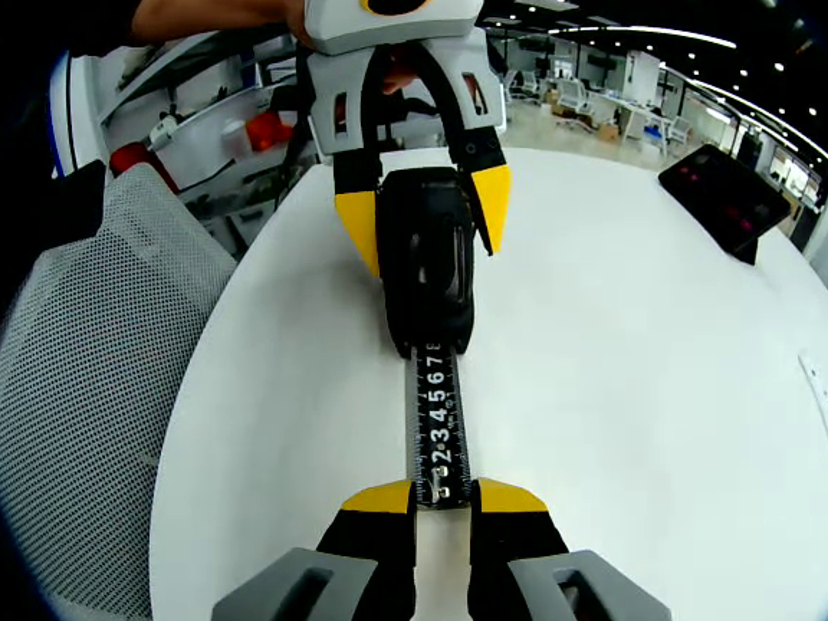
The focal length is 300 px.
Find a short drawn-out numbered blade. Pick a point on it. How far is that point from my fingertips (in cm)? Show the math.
Where the fingertips would meet: at (453, 469), depth: about 12.5 cm
Short drawn-out numbered blade: at (436, 427), depth: about 13.2 cm
Ahead = object depth - fingertip depth = 13.2 - 12.5 = 0.7 cm
Right of the fingertips: about -0.8 cm
Down from the fingertips: about -1.8 cm
Total distance = sqrt(ahead^2 + right^2 + down^2) = sqrt(0.7^2 + (-0.8)^2 + (-1.8)^2) = 2.1 cm
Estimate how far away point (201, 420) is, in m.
0.141
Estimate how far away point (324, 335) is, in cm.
18.3
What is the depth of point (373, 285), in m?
0.212
